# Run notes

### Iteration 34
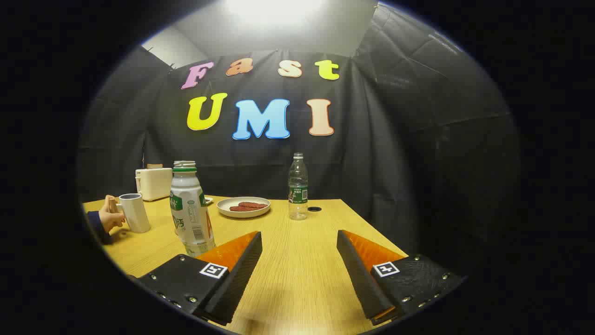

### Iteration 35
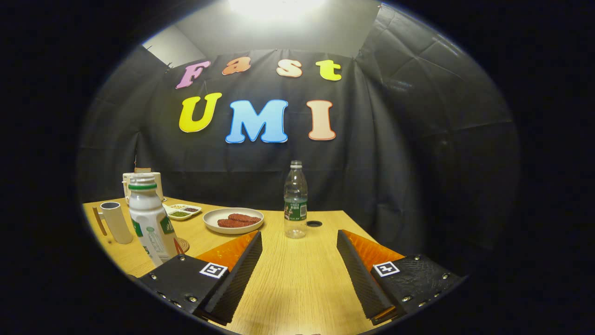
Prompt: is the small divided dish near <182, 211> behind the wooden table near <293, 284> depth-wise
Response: yes

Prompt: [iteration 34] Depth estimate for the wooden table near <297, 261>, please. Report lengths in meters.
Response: roughly 0.221 m

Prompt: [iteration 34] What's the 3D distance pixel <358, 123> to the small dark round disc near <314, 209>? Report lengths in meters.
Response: roughly 0.621 m

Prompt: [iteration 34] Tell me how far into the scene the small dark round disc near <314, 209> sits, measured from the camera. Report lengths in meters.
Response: roughly 0.524 m

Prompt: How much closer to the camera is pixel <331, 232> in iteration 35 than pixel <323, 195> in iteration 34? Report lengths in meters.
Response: 0.406 m

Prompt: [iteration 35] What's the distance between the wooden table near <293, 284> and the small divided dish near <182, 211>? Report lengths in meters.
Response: roughly 0.519 m

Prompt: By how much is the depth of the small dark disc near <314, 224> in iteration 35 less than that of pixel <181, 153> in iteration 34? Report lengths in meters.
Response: 0.276 m

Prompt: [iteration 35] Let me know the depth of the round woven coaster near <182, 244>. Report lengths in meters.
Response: roughly 0.231 m

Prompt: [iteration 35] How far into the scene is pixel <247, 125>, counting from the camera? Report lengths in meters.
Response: roughly 0.779 m

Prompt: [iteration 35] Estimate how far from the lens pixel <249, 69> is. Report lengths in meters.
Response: roughly 0.774 m

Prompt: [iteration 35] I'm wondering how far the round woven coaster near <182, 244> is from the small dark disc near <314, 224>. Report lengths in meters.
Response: roughly 0.400 m

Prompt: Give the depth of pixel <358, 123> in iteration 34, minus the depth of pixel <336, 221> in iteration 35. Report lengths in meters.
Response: 0.303 m

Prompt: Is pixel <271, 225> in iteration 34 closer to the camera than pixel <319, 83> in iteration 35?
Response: yes

